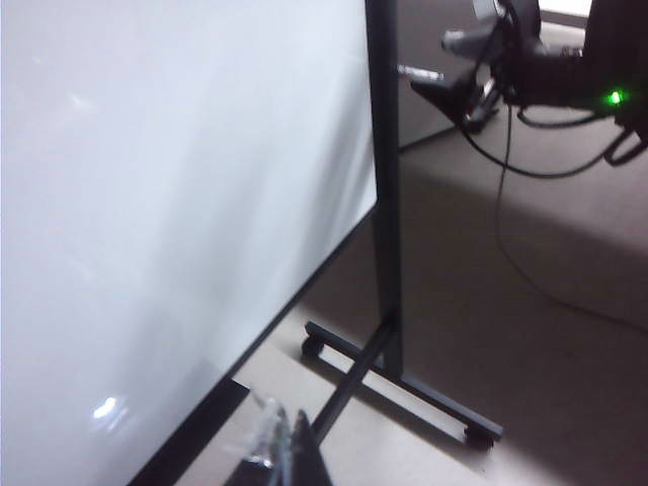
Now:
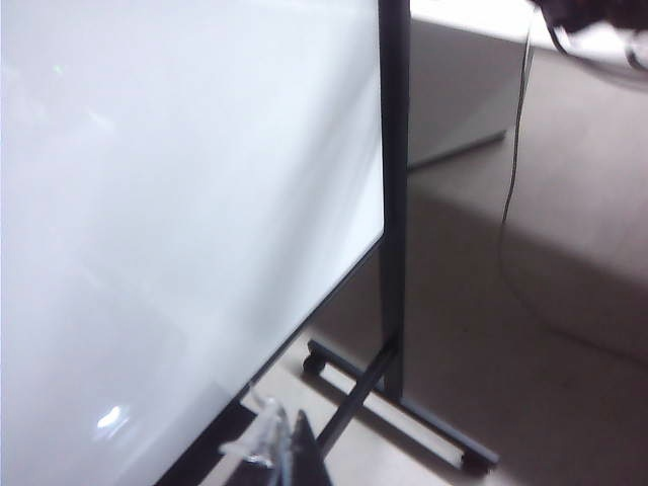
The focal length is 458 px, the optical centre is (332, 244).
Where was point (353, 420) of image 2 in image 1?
[353, 399]
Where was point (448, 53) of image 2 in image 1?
[437, 25]
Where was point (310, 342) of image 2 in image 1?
[307, 324]
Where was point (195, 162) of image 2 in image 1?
[169, 114]
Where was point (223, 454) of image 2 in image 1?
[217, 430]
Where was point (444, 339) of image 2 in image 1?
[443, 316]
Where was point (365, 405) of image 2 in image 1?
[364, 382]
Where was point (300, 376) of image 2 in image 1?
[298, 358]
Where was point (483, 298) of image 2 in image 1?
[480, 273]
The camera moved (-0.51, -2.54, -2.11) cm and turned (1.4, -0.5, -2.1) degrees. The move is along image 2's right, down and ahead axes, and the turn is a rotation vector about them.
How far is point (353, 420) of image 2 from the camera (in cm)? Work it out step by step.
Match in image 1: (353, 399)
Lens distortion: small
Corrected for the turn = (353, 399) rotated by (-1.4, 0.5, 2.1) degrees = (351, 412)
Shift in y = 412 - 420 = -8 px, too small to triangulate
Depth: about 119.6 cm
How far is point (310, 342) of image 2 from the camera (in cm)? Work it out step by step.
Match in image 1: (307, 324)
Lens distortion: small
Corrected for the turn = (307, 324) rotated by (-1.4, 0.5, 2.1) degrees = (308, 335)
Shift in y = 335 - 342 = -7 px, too small to triangulate
Depth: about 125.7 cm
